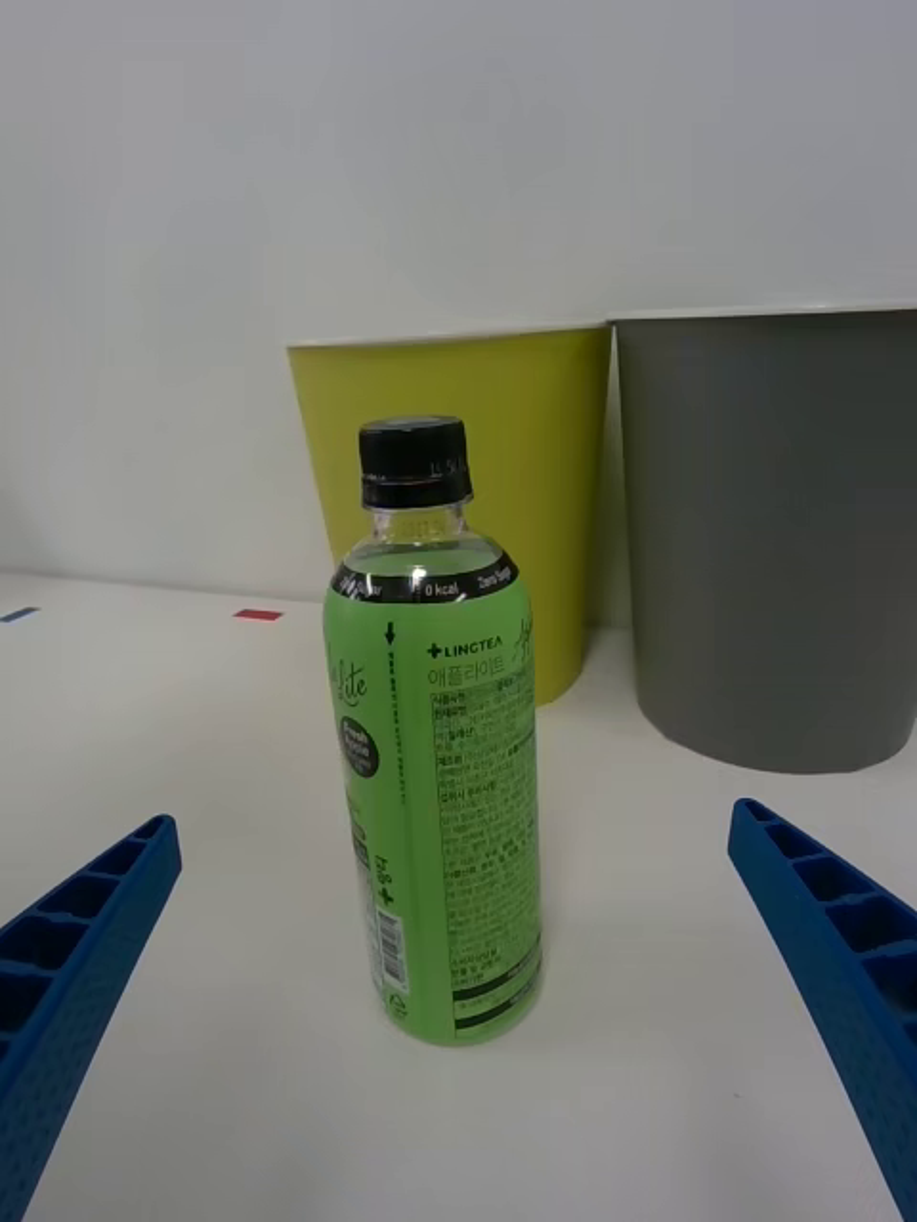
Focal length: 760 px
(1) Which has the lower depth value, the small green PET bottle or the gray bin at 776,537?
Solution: the small green PET bottle
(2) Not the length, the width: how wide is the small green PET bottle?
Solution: 2.3 in
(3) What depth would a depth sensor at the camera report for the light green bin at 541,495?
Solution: 16.6 in
